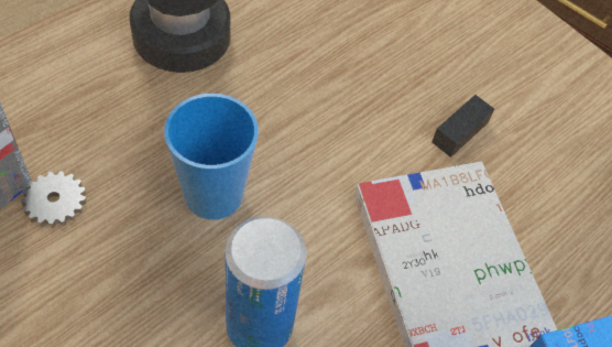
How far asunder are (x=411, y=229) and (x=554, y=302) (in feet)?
0.45

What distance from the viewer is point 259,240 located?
1.650ft

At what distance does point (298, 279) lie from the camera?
50.7cm

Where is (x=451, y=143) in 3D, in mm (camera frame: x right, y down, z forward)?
(136, -28, 703)

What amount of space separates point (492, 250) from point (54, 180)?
1.239ft

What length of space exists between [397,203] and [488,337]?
136 millimetres

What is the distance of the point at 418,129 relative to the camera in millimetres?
733

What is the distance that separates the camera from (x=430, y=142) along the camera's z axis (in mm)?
725

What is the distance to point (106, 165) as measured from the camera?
0.68 metres

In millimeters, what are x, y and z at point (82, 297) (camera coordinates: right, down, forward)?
(-177, 98, 614)

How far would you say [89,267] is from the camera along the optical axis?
0.63 metres

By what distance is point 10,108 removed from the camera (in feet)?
2.32

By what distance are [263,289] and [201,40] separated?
0.32 m

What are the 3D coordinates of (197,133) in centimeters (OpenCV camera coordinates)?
(-9.0, -3.3, 63.9)

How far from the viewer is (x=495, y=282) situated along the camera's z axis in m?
0.63

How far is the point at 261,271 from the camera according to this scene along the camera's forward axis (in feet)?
1.61
